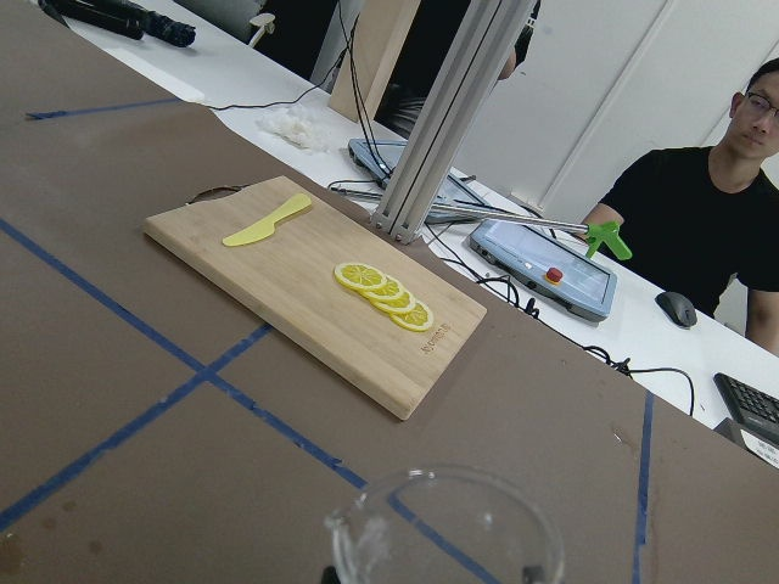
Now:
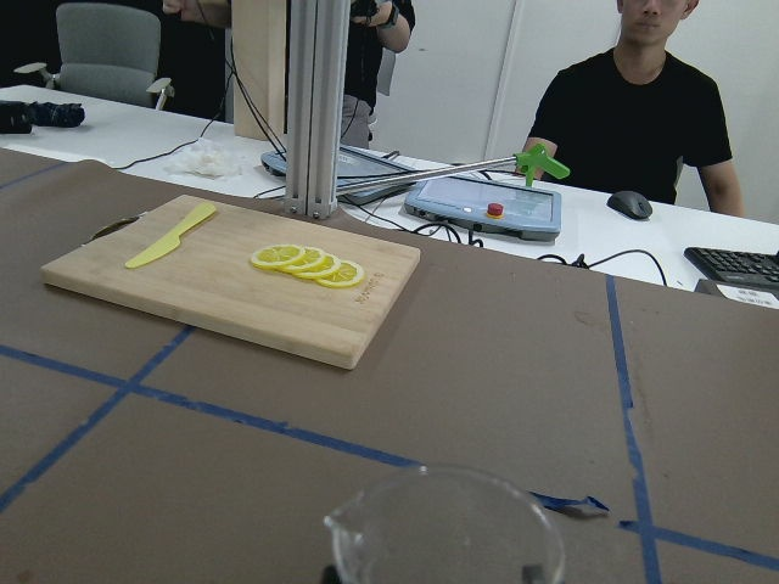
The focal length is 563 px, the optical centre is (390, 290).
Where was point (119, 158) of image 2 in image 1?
[217, 96]
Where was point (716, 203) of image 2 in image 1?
[753, 328]
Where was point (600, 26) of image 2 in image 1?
[702, 112]
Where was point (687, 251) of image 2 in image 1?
[717, 376]
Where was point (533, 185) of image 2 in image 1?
[593, 257]
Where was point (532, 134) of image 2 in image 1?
[604, 201]
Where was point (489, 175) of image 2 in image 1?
[555, 233]
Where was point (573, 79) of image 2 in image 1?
[663, 165]
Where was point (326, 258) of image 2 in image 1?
[404, 294]
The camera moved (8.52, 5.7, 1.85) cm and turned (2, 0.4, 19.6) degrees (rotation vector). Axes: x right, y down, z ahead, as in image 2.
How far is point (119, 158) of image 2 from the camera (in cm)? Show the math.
Match in image 1: (217, 96)
Lens distortion: small
Without the rotation = (217, 96) rotated by (-2, -0.4, -19.6) degrees = (163, 186)
Shift in x = 163 − 119 = 44 px
Pixels from centre = 163 − 390 = -227 px
Depth = (focal length × move right − pixels from centre × move ahead) / shift = (563 × 8.52 − (-227) × 1.85) / 44 = (4796.76 − (-419.95)) / 44 = 5216.71 / 44 = 118.6 cm
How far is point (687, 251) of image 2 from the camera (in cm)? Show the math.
Match in image 1: (717, 376)
Lens distortion: small
Without the rotation = (717, 376) rotated by (-2, -0.4, -19.6) degrees = (726, 281)
Shift in x = 726 − 687 = 39 px
Pixels from centre = 726 − 390 = 336 px
Depth = (focal length × move right − pixels from centre × move ahead) / shift = (563 × 8.52 − 336 × 1.85) / 39 = (4796.76 − 621.6) / 39 = 4175.16 / 39 = 107.1 cm
